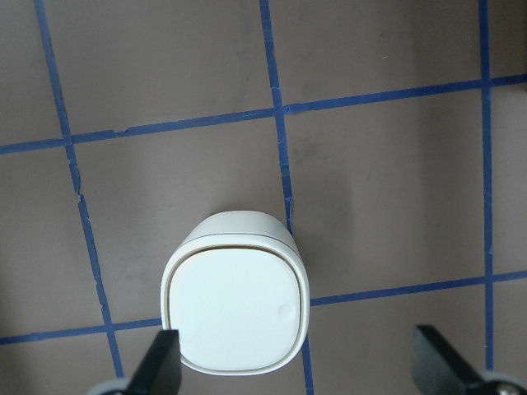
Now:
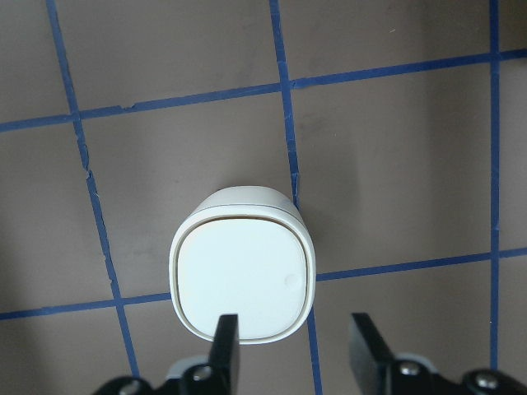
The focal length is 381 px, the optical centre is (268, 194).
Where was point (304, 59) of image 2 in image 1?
[297, 85]
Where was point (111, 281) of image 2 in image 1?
[102, 306]
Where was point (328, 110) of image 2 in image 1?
[322, 135]
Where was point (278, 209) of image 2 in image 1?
[271, 238]
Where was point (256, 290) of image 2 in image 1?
[249, 320]
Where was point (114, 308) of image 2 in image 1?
[104, 334]
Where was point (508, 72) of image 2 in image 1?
[499, 98]
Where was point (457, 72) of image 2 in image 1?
[449, 98]
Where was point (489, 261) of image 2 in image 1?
[483, 285]
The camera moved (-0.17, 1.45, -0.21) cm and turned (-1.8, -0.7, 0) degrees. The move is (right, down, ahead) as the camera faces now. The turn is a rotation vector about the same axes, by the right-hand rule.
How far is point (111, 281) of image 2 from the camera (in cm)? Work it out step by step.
Same point in image 1: (102, 306)
Lens distortion: small
Without the rotation = (102, 306) rotated by (1.8, 0.7, 0) degrees = (109, 293)
Disparity in y = 293 - 281 = 12 px
Pixels from centre = 293 - 194 = 99 px
Depth = (focal length · move down - pixels from centre · move ahead) / disparity = (381 · 1.45 - 99 · (-0.21)) / 12 = (552.45 - (-20.79)) / 12 = 573.24 / 12 = 47.8 cm
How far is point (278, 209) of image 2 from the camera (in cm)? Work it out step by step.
Same point in image 1: (271, 238)
Lens distortion: small
Without the rotation = (271, 238) rotated by (1.8, 0.7, 0) degrees = (276, 226)
Disparity in y = 226 - 209 = 17 px
Pixels from centre = 226 - 194 = 32 px
Depth = (focal length · move down - pixels from centre · move ahead) / disparity = (381 · 1.45 - 32 · (-0.21)) / 17 = (552.45 - (-6.72)) / 17 = 559.17 / 17 = 32.9 cm
